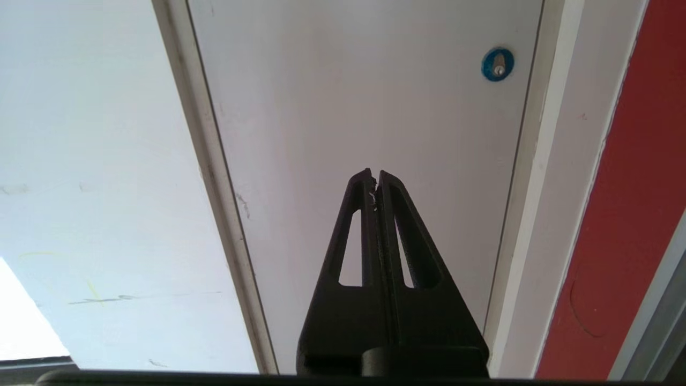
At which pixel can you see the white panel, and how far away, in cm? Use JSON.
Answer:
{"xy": [364, 107], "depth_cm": 53.4}

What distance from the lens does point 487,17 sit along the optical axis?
18.88 inches

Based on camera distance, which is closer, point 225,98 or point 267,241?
point 225,98

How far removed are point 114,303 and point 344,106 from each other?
591mm

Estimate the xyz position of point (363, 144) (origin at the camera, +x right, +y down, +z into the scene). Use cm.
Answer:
(3.2, -8.5, 56.0)

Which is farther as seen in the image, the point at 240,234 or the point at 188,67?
the point at 240,234

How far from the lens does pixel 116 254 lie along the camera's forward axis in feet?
2.064

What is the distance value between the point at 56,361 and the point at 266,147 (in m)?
0.779

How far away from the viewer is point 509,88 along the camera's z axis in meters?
0.521

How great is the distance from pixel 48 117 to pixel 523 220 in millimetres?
774

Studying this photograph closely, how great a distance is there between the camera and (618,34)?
18.19 inches

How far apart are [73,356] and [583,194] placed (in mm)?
1054

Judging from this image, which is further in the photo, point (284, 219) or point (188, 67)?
point (284, 219)

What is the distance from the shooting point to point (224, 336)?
725 millimetres

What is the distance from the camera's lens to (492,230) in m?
0.627

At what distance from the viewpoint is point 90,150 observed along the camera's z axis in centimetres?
53.9

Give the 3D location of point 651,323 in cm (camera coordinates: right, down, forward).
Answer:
(41.6, 17.0, 46.6)

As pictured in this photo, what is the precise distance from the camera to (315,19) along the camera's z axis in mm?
479
